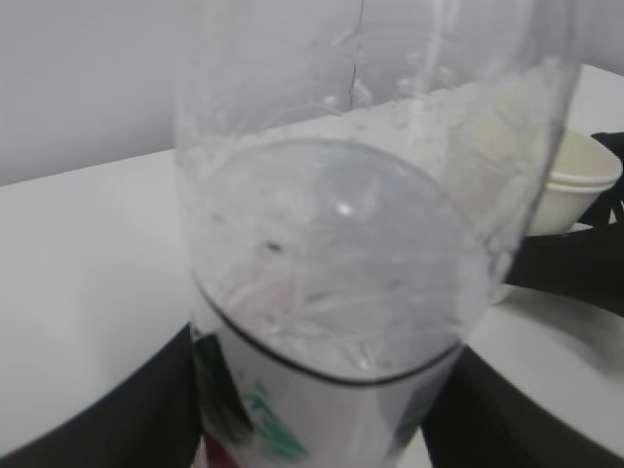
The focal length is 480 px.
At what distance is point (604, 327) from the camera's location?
261mm

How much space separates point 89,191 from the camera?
0.33 m

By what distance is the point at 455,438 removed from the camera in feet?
0.28

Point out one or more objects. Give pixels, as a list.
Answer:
- bottle (341, 245)
- cup (575, 186)

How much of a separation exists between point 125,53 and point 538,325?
31.8cm

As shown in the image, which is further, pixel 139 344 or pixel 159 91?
pixel 159 91

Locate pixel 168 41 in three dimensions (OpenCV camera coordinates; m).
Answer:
(-0.106, -0.130, 0.356)

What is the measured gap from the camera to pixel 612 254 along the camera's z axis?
8.28 inches

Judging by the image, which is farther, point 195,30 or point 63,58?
point 195,30

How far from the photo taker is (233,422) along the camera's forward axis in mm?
89

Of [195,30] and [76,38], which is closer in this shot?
[76,38]

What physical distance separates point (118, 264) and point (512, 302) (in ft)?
0.72

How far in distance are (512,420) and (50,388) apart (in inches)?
7.56

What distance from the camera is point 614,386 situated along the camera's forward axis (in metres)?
0.23

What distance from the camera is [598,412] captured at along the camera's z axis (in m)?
0.21

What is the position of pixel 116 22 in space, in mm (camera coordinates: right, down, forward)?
(-133, -132, 328)

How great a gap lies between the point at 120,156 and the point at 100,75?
65 mm

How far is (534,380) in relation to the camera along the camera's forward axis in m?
0.23
